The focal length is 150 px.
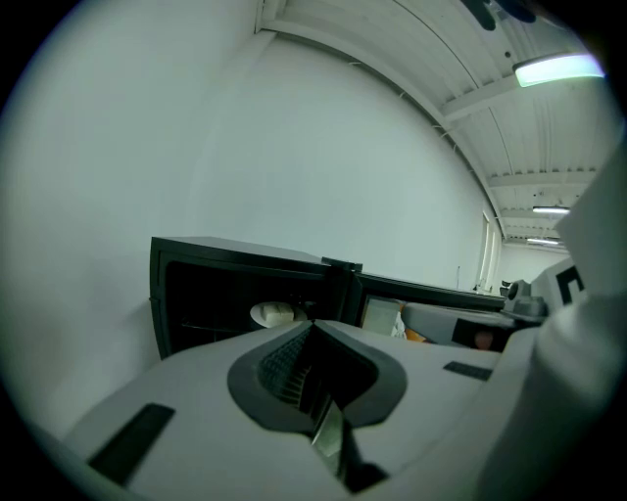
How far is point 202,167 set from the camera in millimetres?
549

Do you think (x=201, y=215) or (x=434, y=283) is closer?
(x=201, y=215)

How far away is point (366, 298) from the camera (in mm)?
244

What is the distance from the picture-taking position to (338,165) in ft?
2.555

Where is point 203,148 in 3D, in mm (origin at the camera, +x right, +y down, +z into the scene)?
(-531, -499, 534)

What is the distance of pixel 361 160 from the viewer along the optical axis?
2.720ft

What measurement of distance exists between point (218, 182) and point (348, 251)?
768mm

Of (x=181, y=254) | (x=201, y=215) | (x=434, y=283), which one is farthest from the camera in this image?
(x=434, y=283)

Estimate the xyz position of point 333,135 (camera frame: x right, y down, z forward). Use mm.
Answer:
(127, -695, 754)

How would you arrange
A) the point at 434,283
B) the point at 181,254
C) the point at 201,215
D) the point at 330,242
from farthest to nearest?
the point at 434,283
the point at 330,242
the point at 201,215
the point at 181,254

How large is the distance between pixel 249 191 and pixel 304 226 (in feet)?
1.047

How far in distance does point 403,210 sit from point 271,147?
37.93 inches

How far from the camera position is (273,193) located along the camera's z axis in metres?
0.680

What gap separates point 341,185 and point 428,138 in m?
1.370

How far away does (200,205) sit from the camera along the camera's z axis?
22.42 inches

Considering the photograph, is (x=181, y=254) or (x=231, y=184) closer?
(x=181, y=254)

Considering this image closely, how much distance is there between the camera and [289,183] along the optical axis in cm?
70.0

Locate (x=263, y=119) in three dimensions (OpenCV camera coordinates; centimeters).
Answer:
(-26.5, -70.2, 61.6)

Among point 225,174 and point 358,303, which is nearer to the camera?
point 358,303

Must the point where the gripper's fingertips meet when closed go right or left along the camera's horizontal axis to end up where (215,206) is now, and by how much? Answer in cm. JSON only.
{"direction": "left", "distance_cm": 45.7}

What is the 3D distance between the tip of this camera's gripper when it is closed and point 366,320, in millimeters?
202

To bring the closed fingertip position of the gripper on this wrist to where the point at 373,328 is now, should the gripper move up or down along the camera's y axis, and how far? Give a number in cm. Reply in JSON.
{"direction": "down", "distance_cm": 10.2}

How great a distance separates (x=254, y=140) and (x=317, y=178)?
0.388 metres

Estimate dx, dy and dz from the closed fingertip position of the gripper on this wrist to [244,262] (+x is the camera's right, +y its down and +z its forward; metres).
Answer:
(-0.118, -0.033, 0.116)

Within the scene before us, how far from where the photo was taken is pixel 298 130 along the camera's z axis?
2.248ft

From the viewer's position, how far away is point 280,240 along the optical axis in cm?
71.3

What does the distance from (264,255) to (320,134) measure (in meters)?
0.852
